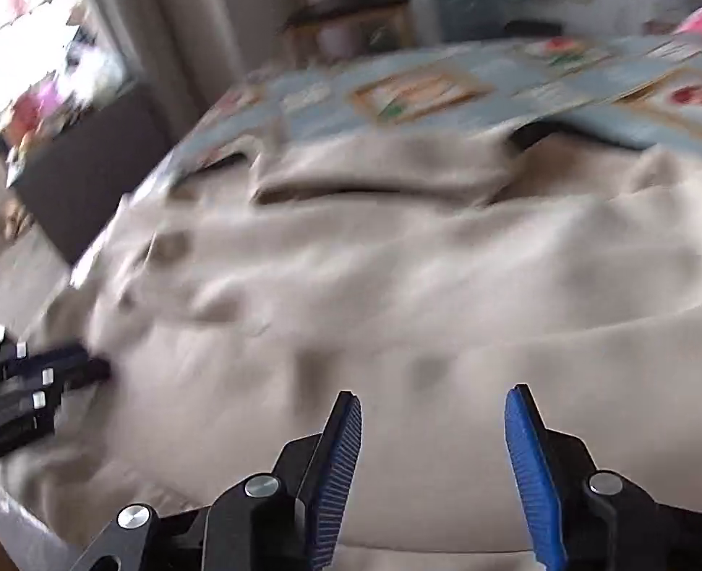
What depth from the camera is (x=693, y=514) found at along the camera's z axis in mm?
57

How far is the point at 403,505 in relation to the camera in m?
0.15

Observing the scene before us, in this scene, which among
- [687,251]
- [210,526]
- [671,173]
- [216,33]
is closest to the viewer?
[210,526]

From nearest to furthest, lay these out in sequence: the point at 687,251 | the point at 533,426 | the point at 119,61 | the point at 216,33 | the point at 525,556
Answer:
the point at 533,426 → the point at 525,556 → the point at 687,251 → the point at 119,61 → the point at 216,33

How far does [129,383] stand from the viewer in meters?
0.23

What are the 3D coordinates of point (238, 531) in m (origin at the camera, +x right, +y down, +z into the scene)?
(-0.021, 0.041, 0.066)

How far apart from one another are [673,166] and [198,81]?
6.106 ft

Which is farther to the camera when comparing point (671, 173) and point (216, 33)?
point (216, 33)

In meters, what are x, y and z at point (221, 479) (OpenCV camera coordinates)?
(-0.059, 0.083, 0.176)

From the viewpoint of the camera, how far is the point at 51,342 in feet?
0.88

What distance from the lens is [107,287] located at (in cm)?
29.9

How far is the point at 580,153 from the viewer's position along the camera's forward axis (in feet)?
0.90

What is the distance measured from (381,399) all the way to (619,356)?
9.7 cm

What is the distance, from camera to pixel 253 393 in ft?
0.65

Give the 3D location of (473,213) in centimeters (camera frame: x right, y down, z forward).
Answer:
(7.3, -4.4, 25.7)

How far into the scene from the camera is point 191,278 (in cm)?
29.4

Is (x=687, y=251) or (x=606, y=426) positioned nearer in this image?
(x=606, y=426)

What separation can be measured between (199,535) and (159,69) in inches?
68.96

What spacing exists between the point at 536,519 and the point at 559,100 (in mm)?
410

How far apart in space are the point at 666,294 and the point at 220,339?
0.734 ft

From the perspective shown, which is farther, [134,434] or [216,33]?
[216,33]

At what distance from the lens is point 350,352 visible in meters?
0.19

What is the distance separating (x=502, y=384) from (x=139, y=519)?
0.449 ft
